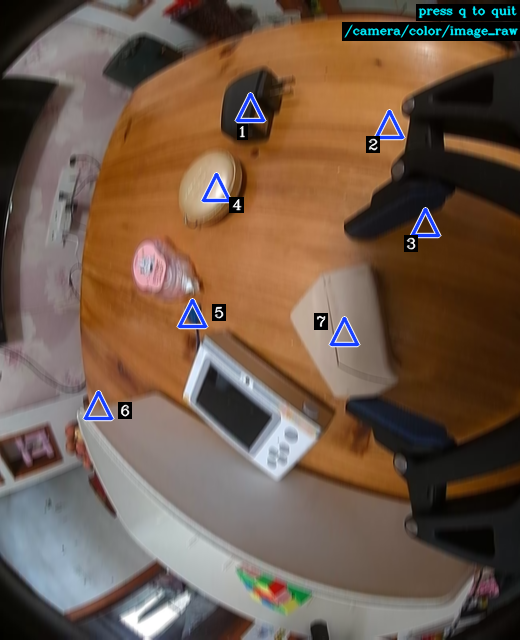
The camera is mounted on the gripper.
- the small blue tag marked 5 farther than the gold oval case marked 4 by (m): 0.032
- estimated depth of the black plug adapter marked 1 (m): 0.116
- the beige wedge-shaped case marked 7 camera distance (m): 0.110
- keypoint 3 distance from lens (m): 0.108
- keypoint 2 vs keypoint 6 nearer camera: keypoint 2
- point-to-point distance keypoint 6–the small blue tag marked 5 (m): 0.340
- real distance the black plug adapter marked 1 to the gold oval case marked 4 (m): 0.061
